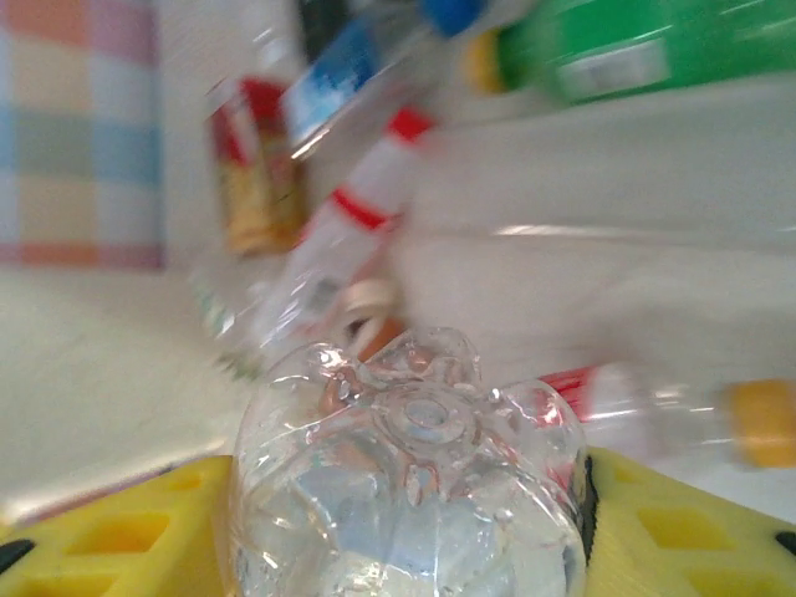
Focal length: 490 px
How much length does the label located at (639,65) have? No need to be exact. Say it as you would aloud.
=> thirty-eight millimetres
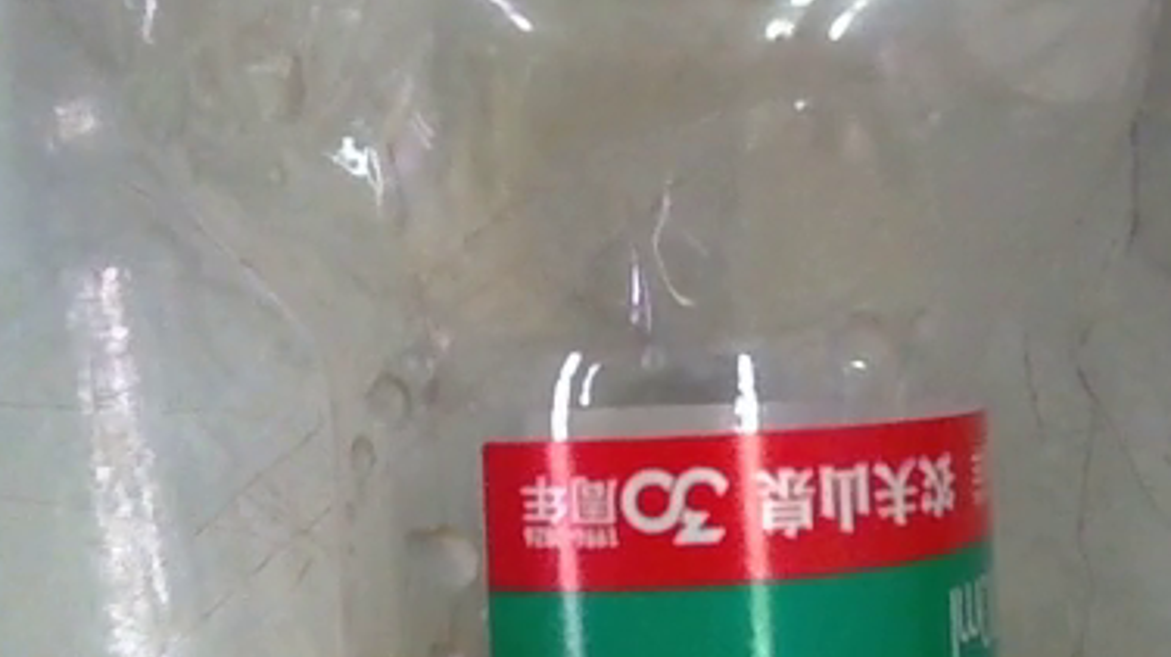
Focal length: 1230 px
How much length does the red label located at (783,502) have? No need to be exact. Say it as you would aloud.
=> twenty-nine millimetres
